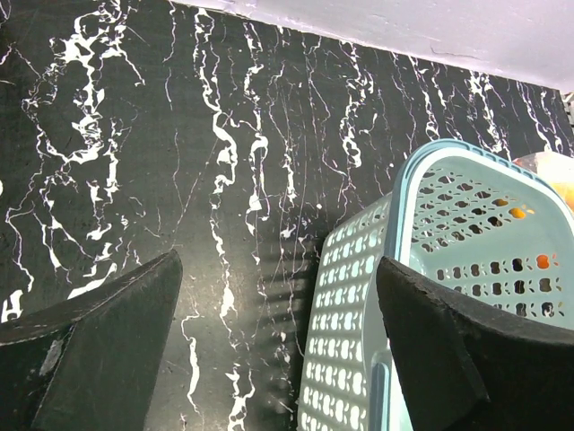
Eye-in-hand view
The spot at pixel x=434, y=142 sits 268 mm from the camera.
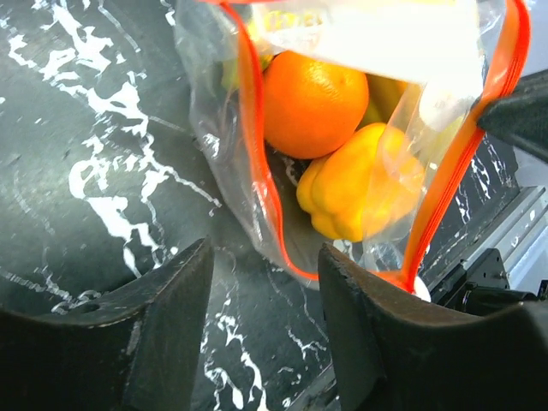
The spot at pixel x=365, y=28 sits 144 mm from the camera.
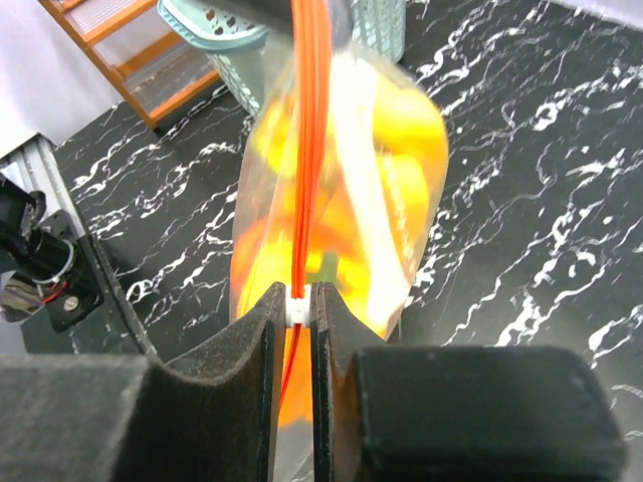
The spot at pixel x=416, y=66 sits 552 mm from the camera.
